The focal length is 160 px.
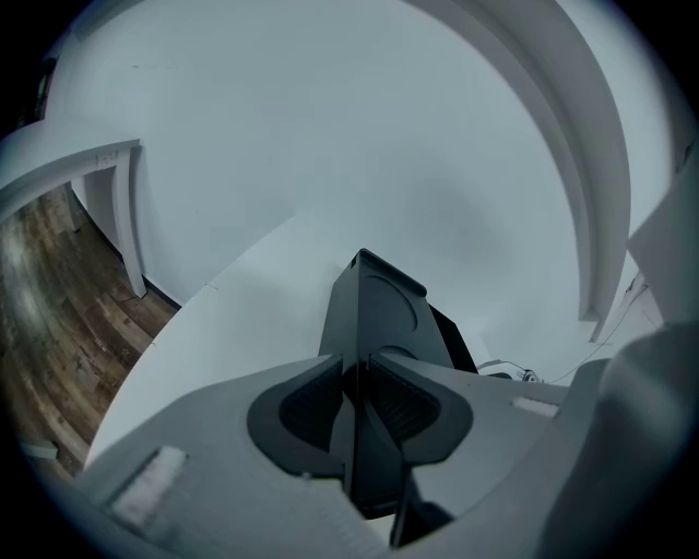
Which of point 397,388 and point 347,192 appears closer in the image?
point 397,388

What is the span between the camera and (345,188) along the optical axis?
0.301m

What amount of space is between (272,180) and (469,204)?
1.357ft

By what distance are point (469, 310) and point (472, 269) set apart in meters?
0.158

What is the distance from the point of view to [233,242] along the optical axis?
338mm

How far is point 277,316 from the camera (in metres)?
0.170

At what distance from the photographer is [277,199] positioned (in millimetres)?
316

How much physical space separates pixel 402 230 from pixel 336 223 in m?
0.143

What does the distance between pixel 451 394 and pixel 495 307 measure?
0.572 m

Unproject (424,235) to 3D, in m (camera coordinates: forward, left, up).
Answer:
(0.340, -0.161, 0.095)

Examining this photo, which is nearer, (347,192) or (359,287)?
(359,287)

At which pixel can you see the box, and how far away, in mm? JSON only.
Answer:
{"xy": [377, 310], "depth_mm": 167}

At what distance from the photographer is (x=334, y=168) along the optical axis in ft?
0.916

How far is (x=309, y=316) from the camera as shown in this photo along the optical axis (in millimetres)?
197

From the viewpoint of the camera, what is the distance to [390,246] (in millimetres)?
364

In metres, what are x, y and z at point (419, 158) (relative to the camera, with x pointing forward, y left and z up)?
(0.253, -0.127, 0.222)

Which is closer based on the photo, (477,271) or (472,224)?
(472,224)

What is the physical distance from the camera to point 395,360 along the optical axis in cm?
9.2
